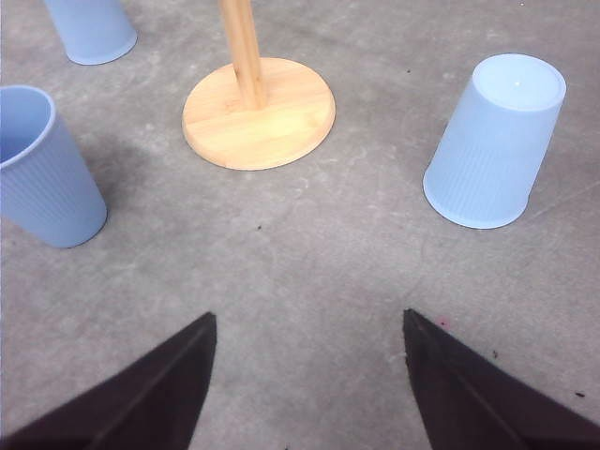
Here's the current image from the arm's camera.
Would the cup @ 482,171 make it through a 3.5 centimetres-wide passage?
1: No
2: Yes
1
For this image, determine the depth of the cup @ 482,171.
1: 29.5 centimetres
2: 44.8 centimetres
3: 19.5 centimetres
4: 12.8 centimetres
1
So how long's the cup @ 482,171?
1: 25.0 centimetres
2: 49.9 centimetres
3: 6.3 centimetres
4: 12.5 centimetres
4
